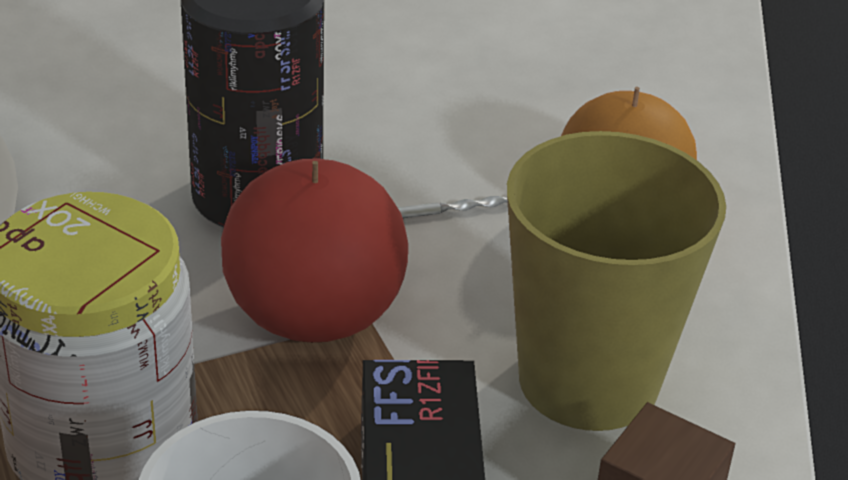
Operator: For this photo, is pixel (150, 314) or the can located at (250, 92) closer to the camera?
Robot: pixel (150, 314)
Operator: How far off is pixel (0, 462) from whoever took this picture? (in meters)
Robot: 0.683
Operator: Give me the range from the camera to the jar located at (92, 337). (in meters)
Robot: 0.610
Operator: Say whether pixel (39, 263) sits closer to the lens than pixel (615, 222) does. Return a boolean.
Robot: true
